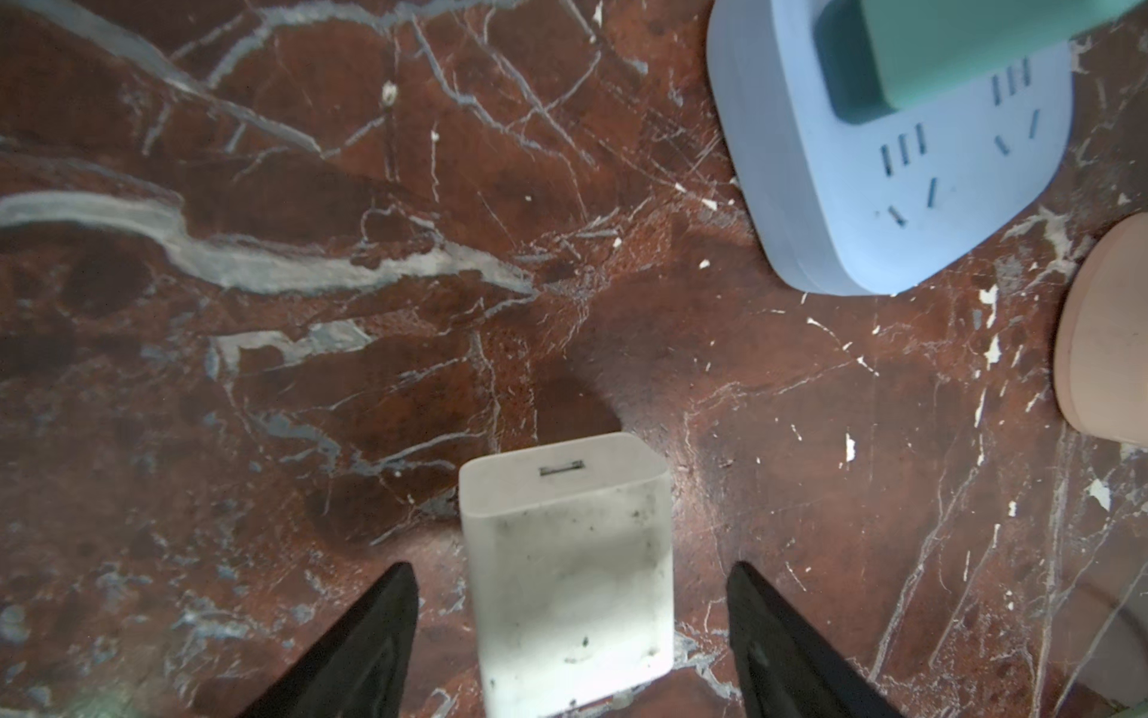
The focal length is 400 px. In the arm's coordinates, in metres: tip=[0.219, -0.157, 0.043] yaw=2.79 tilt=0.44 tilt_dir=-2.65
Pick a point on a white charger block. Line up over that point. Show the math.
White charger block: at (569, 559)
Where the gripper would land: (566, 575)
Gap right in the image ~ 0.001 m
Gap up in the image ~ 0.004 m
Image right, in the arm's axes = (cos(yaw), sin(yaw)) = (cos(2.79), sin(2.79)) = (-0.939, 0.344)
Image up, in the arm's axes = (-sin(yaw), cos(yaw)) = (-0.344, -0.939)
Move = gap right * image right + gap up * image up = 0.001 * (-0.939, 0.344) + 0.004 * (-0.344, -0.939) = (-0.002, -0.003) m
New position = tip + move = (0.219, -0.157) + (-0.002, -0.003) = (0.217, -0.160) m
Distance to move = sqrt((-0.002)**2 + (-0.003)**2) = 0.004 m
Lined up before moving (within 0.02 m)? 0.004 < 0.02, so yes
